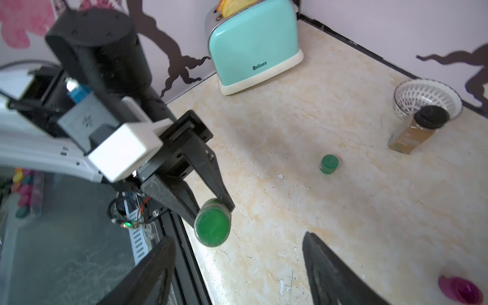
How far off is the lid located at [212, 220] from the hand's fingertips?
2.5 inches
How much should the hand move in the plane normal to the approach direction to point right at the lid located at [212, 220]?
0.9 inches to the left; 1.4 inches down
